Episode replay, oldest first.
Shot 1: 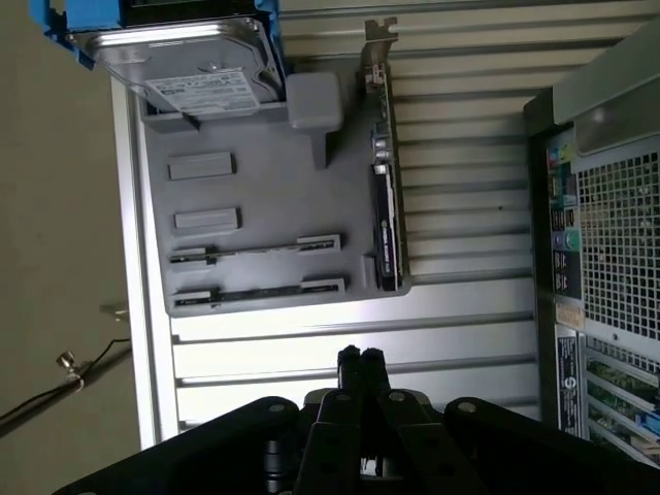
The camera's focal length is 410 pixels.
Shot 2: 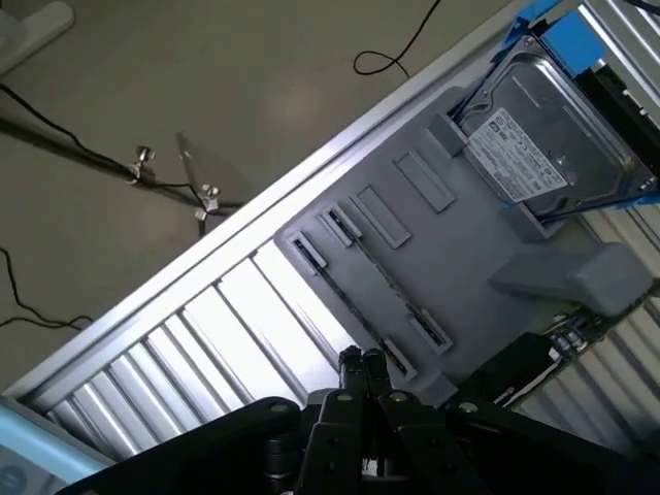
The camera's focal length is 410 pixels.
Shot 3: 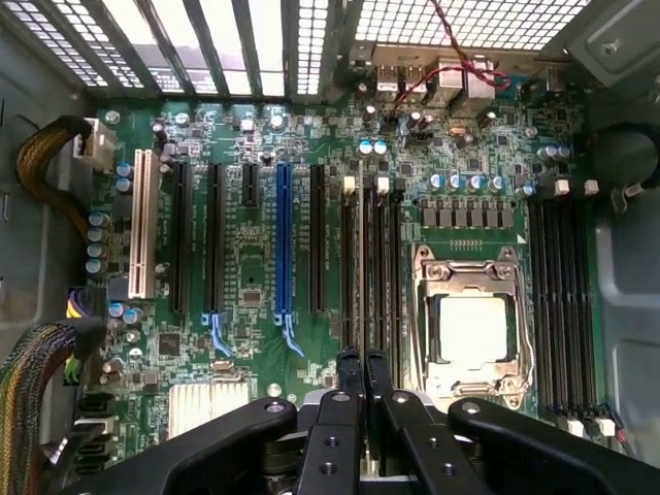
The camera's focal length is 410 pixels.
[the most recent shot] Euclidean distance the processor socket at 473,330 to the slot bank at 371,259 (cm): 8
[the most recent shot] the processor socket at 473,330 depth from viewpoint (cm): 25
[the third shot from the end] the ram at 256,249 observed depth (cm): 35
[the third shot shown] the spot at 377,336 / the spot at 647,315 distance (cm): 16
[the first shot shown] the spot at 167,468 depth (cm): 8
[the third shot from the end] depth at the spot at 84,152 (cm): 118
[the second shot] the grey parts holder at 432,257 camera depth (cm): 33
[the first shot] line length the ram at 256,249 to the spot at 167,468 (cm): 27
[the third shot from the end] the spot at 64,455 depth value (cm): 121
